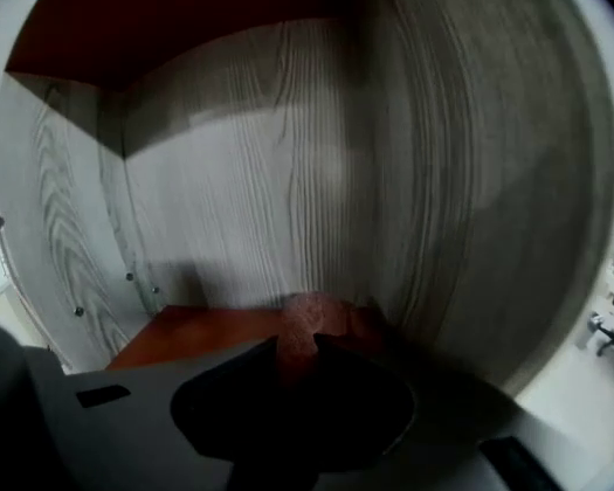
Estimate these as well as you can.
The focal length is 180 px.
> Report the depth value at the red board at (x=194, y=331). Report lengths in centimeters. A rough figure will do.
13 cm.
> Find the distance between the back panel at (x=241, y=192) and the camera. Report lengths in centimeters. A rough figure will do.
14 cm.
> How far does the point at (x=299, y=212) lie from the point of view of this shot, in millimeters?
142 mm.
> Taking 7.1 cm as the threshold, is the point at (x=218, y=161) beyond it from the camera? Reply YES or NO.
YES.
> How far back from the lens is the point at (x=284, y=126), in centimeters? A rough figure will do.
12 cm.
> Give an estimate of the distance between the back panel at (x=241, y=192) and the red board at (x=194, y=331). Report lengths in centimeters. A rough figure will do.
13 cm.
